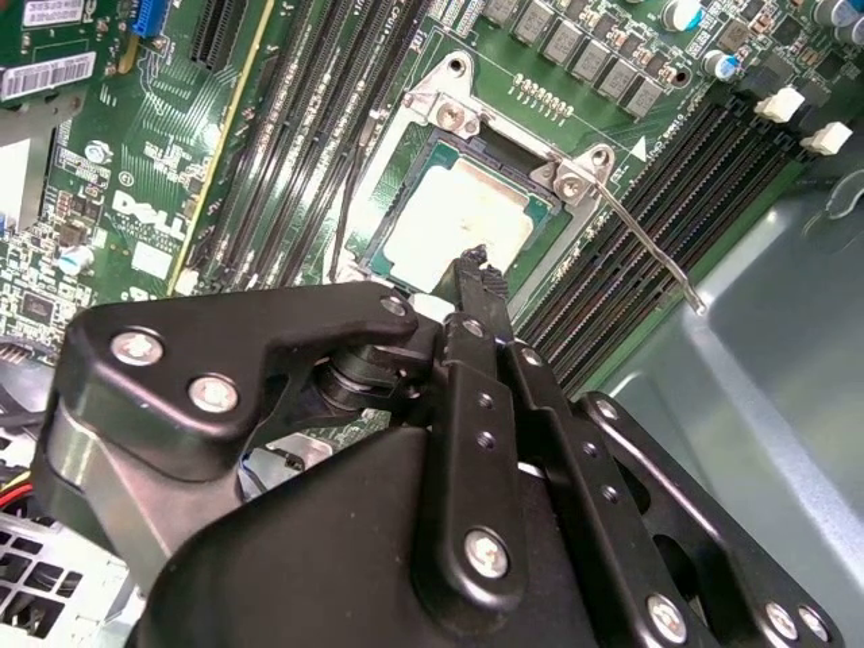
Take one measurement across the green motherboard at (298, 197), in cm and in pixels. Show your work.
True size ≈ 26.0 cm
Opposite edges: (39, 197), (775, 197)
Size in pixels = 775 − 39 = 736 px
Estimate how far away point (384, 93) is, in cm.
16.8
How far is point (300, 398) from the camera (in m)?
0.11
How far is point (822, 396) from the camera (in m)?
0.15
